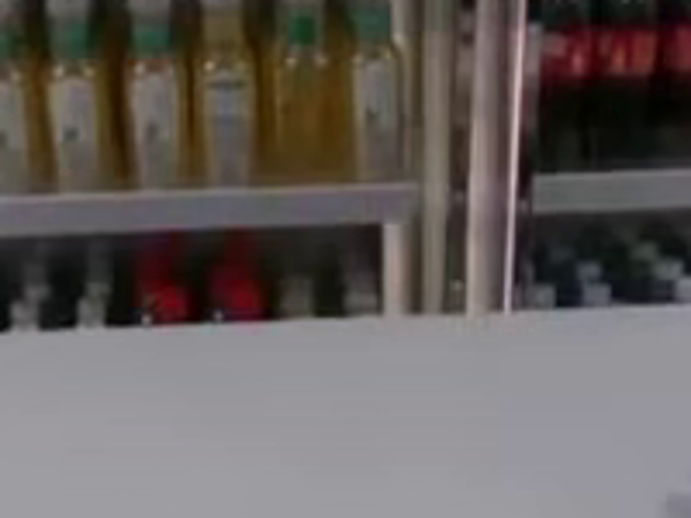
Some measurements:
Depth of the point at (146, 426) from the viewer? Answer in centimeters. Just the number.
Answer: 50.6
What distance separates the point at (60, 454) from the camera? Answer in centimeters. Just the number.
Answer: 48.1
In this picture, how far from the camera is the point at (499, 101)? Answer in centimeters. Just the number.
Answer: 104.1
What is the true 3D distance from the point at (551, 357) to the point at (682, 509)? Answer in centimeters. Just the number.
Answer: 14.5
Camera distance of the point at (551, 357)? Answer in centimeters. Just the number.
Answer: 58.4
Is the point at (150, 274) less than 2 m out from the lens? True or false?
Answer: true
